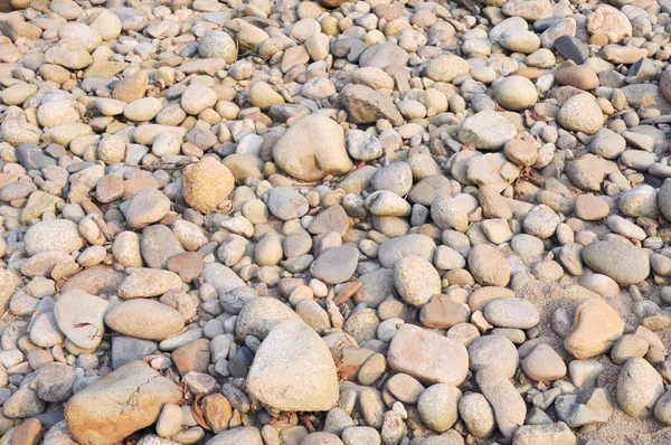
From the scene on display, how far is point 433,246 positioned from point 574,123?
149cm

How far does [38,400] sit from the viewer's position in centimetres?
273

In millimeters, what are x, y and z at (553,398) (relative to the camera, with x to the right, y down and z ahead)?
(905, 733, 2668)

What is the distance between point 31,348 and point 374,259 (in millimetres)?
1727

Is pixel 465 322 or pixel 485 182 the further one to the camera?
pixel 485 182

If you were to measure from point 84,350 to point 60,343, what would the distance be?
0.12 meters

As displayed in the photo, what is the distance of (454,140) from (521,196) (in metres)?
0.58

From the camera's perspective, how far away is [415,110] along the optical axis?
4.32 metres

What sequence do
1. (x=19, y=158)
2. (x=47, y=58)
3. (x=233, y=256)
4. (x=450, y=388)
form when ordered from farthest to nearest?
1. (x=47, y=58)
2. (x=19, y=158)
3. (x=233, y=256)
4. (x=450, y=388)

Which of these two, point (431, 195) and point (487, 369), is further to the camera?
point (431, 195)

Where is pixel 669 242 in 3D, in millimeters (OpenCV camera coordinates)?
(1777, 104, 3412)

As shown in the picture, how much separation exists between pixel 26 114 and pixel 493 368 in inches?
143

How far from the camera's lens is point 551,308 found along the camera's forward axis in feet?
10.1

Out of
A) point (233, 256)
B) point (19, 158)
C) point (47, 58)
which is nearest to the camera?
point (233, 256)

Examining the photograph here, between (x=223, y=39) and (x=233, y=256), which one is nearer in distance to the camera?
(x=233, y=256)

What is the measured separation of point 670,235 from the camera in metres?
3.43

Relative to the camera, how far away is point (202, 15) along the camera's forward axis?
19.0ft

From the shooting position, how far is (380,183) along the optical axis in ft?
12.1

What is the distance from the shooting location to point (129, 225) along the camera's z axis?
3.60m

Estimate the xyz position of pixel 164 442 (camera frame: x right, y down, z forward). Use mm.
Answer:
(-667, 860, 2508)

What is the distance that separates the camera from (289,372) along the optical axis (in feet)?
8.33

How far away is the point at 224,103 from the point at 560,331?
110 inches

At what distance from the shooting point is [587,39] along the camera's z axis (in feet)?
16.6
